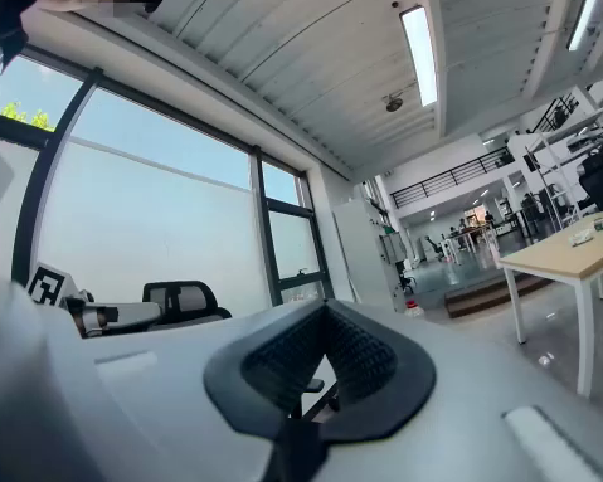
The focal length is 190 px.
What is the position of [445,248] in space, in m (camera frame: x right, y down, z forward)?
(3.601, 0.319, 4.042)

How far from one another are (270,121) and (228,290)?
1.669 metres

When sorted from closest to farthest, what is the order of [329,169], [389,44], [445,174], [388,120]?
[389,44] → [388,120] → [329,169] → [445,174]

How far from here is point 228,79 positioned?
1.257 meters

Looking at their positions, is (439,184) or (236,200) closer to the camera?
(236,200)

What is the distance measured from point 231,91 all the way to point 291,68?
601 mm

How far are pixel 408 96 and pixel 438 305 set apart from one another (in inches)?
119.26

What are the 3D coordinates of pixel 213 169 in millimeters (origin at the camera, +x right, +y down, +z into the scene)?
(-811, -618, 1575)

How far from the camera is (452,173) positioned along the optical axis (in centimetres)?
331.3

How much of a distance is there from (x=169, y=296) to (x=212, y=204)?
0.922m

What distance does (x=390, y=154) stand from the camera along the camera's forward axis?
2943 mm

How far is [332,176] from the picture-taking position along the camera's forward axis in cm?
285.6

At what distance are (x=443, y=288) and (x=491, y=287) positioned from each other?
1204 millimetres

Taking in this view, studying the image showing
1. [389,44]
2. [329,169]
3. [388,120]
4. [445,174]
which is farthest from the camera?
[445,174]

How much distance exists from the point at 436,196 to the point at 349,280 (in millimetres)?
3157

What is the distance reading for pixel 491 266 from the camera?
271.3 centimetres

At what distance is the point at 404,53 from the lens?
1.128 m

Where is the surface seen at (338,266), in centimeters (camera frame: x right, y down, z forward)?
(45.0, 32.1, 235.3)

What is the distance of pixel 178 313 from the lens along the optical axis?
30.43 inches

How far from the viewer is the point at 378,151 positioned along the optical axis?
294.2 cm

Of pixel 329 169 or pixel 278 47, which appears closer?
pixel 278 47

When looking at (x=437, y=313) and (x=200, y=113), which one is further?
(x=437, y=313)

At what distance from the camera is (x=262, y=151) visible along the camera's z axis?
6.826 ft
